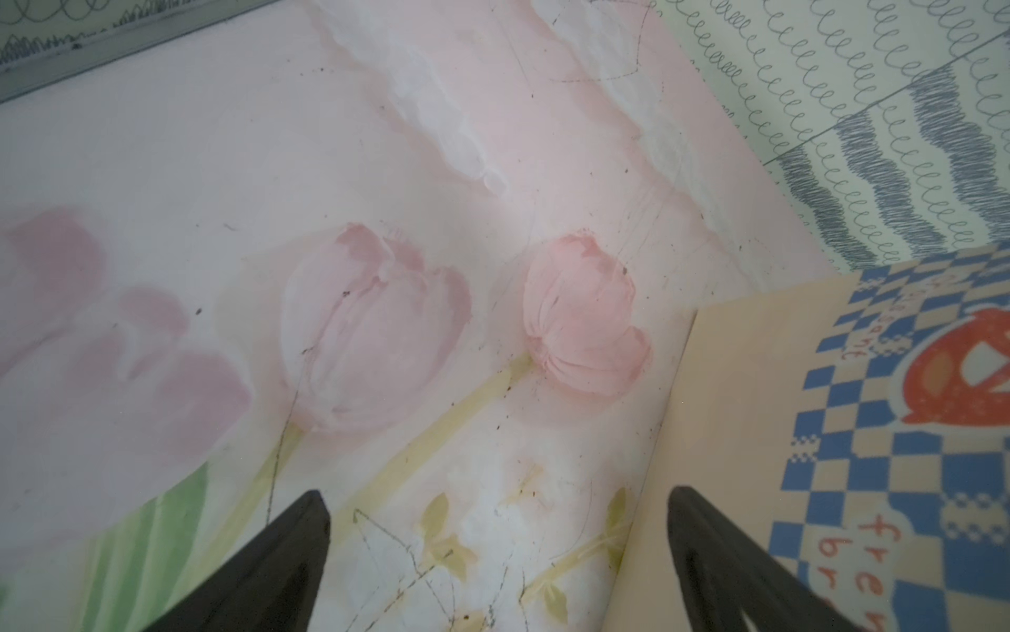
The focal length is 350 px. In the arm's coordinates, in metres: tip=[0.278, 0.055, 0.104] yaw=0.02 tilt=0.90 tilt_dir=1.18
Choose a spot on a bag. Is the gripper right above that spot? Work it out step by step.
Bag: at (875, 437)
Where the gripper would land: (415, 478)
Offset right in the picture ≈ 0.124 m
Offset up in the picture ≈ 0.017 m
Picture right, in the arm's axes = (cos(yaw), sin(yaw)) = (cos(0.02), sin(0.02)) = (1.000, 0.020)
Picture up, in the arm's axes = (-sin(yaw), cos(yaw)) = (-0.020, 1.000)
Move = offset right × picture right + offset up × picture up = 0.124 × (1.000, 0.020) + 0.017 × (-0.020, 1.000) = (0.124, 0.019) m
Goal = tip + move = (0.278, 0.055) + (0.124, 0.019) = (0.402, 0.074) m
Distance to move = √(0.124² + 0.019²) = 0.125 m
Lined up (within 0.02 m)? 0.125 ≥ 0.02, so no
